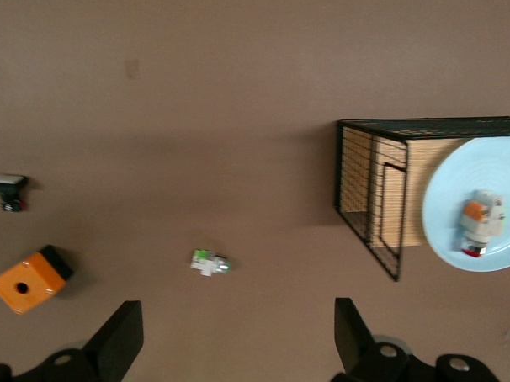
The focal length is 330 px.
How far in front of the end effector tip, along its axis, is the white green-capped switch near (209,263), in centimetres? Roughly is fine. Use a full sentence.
Looking down the gripper's axis, the fingertips are behind the white green-capped switch near (209,263) by 39 centimetres.
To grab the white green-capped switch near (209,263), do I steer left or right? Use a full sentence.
Compared with the jaws, the white green-capped switch near (209,263) is off to the left.
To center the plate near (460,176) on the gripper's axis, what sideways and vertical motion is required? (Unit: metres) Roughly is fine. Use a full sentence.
To line the gripper up with the plate near (460,176) in its own frame, it should move 0.26 metres right and 0.05 metres up.
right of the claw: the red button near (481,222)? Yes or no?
Yes
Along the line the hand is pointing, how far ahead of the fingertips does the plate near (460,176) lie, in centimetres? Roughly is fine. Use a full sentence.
Only counting the approach direction, the plate near (460,176) is forward of the fingertip plane by 24 centimetres.
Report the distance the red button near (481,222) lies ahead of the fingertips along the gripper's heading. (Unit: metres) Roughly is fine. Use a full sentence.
Along the gripper's pointing direction, the red button near (481,222) lies ahead of the fingertips by 0.24 metres.
